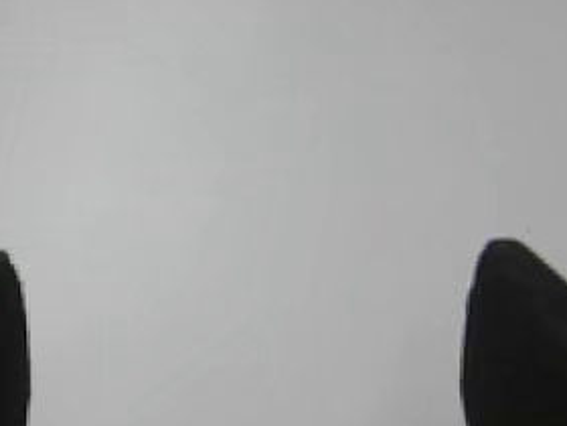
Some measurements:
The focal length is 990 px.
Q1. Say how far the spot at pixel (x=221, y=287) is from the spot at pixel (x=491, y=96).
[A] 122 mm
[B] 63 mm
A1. A

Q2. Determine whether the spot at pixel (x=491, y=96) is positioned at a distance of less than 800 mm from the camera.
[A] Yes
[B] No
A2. A

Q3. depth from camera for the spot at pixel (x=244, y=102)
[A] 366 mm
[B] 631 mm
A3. A

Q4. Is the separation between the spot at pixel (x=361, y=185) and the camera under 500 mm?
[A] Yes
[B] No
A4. A

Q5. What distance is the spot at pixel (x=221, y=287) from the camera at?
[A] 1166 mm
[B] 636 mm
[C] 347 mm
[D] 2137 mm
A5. C

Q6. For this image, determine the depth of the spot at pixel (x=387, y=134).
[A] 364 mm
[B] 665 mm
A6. A

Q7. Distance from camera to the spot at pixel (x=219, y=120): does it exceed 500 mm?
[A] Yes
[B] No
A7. B

